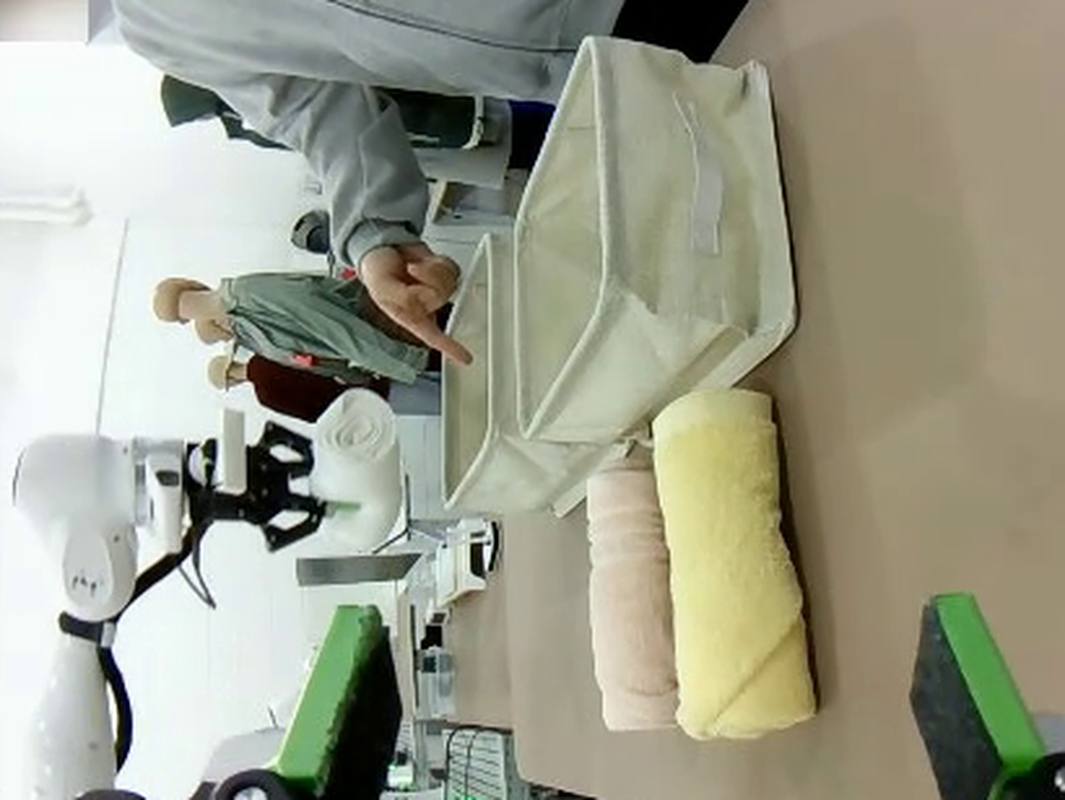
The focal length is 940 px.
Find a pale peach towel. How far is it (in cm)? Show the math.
Pixel: (632, 640)
Edge pixels: (622, 464), (638, 728)
Apparent size = √((638 − 622)² + (728 − 464)²) = 264 px
True size ≈ 20.6 cm
Depth = focal length × true size / apparent size = 940 × 20.6 / 264 = 73.3 cm
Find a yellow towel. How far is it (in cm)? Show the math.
Pixel: (736, 596)
Edge pixels: (717, 390), (749, 737)
Apparent size = √((749 − 717)² + (737 − 390)²) = 348 px
True size ≈ 21.2 cm
Depth = focal length × true size / apparent size = 940 × 21.2 / 348 = 57.3 cm
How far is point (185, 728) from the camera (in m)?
4.07
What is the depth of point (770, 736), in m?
0.59
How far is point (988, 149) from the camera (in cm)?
43.2
